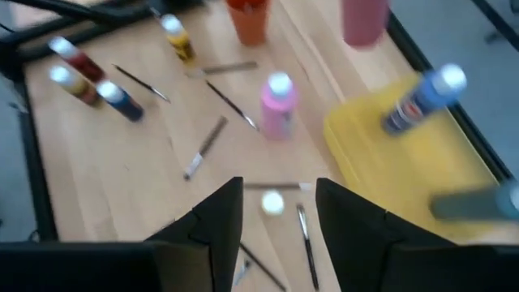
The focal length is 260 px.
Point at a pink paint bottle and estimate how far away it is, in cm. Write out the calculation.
Location: (280, 93)
Edges: (262, 105), (295, 105)
Span in pixels = 295 - 262 = 33 px
Physical span ~ 4.5 cm
Depth = focal length * physical span / span in pixels = 260 * 4.5 / 33 = 35.5 cm
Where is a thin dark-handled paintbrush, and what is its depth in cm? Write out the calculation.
Location: (222, 122)
Edges: (184, 179), (224, 118)
Span in pixels = sqrt((224 - 184)**2 + (179 - 118)**2) = 73 px
Physical span ~ 13.2 cm
Depth = focal length * physical span / span in pixels = 260 * 13.2 / 73 = 47.0 cm
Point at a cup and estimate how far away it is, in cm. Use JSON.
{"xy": [249, 36], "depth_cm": 49.7}
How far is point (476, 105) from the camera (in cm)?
136.6
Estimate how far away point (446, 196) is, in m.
0.40
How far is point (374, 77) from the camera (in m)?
0.50
